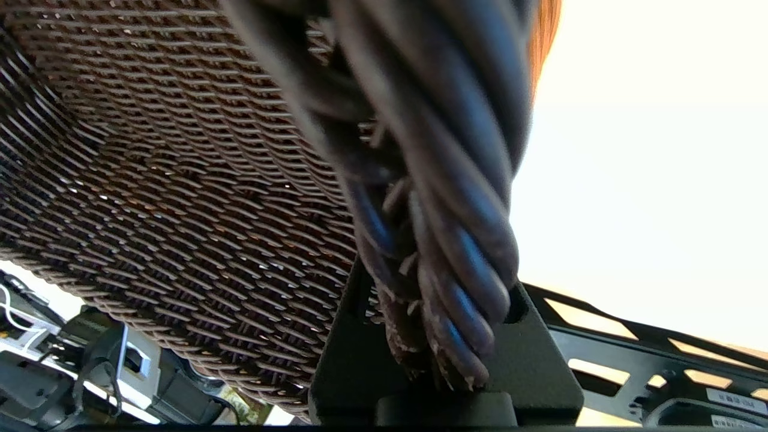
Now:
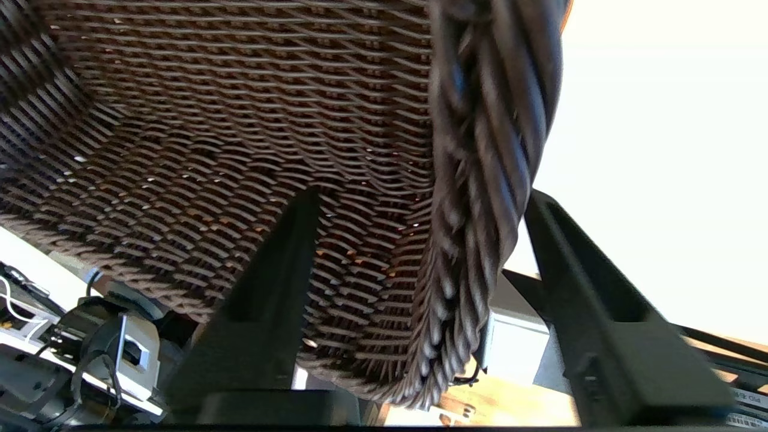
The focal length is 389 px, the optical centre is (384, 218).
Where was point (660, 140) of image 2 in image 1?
[654, 150]
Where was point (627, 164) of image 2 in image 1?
[622, 173]
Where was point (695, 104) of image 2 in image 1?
[687, 115]
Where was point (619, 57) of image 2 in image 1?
[613, 70]
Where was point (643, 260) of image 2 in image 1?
[640, 267]
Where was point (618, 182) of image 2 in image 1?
[614, 190]
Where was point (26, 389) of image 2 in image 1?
[28, 396]
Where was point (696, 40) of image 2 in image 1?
[686, 54]
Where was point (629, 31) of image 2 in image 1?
[621, 45]
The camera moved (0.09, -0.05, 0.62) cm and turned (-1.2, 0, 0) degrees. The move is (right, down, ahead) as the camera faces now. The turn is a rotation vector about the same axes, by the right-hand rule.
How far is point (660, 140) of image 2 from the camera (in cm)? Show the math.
Match in image 1: (654, 150)
Lens distortion: small
With the camera's turn undone = (654, 150) rotated by (1.2, 0, 0) degrees = (655, 142)
Shift in x = 655 - 660 = -5 px, too small to triangulate
Depth by eye: about 26.5 cm
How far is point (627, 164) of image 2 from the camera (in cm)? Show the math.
Match in image 1: (622, 173)
Lens distortion: small
With the camera's turn undone = (622, 173) rotated by (1.2, 0, 0) degrees = (623, 165)
Shift in x = 623 - 627 = -4 px, too small to triangulate
Depth by eye: about 28.3 cm
